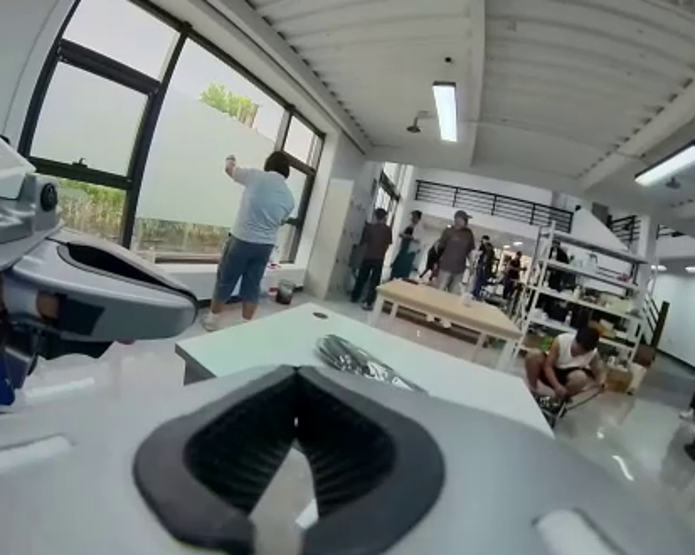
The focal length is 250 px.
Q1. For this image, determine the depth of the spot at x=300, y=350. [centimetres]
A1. Approximately 61.0 centimetres.

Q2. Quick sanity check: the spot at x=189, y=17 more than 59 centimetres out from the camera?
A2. Yes.

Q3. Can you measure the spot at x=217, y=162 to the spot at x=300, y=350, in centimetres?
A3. Approximately 231.7 centimetres.

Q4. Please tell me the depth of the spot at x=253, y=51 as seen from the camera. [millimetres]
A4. Approximately 1624 millimetres.

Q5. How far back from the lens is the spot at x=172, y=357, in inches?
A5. Approximately 58.3 inches.

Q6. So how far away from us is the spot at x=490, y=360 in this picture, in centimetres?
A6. Approximately 307.9 centimetres.

